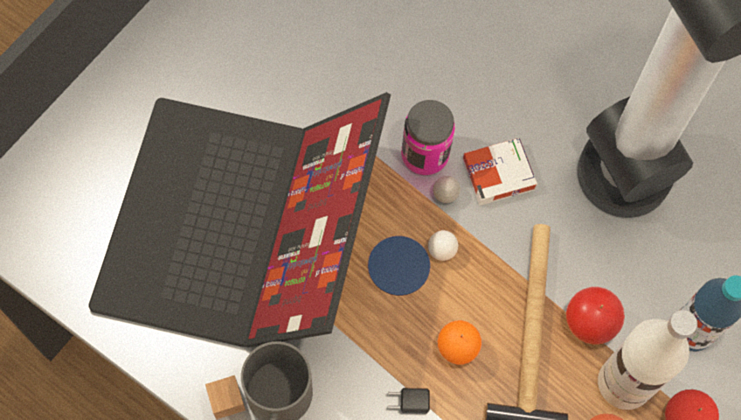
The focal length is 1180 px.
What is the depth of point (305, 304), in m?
1.534
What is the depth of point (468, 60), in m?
1.817
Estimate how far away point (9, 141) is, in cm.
172.9
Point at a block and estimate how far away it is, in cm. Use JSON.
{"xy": [225, 397], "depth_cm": 157.4}
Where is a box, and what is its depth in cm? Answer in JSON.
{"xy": [499, 171], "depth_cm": 172.4}
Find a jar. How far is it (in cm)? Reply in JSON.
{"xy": [427, 137], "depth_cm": 163.9}
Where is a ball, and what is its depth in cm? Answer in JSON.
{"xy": [446, 189], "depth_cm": 169.6}
